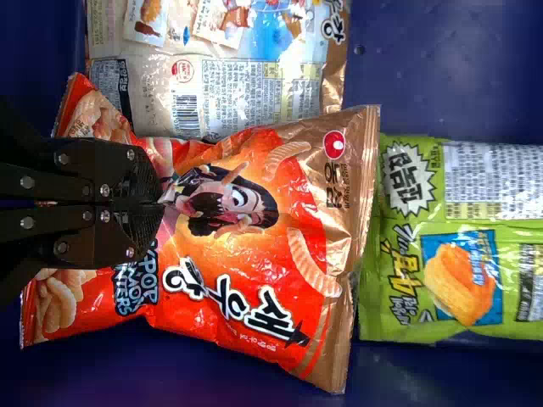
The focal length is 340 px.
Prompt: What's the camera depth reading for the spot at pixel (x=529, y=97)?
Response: About 0.240m

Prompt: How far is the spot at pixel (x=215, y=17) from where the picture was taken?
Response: About 0.190m

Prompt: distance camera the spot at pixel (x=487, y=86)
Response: About 0.240m

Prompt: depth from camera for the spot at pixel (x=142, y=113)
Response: About 0.202m

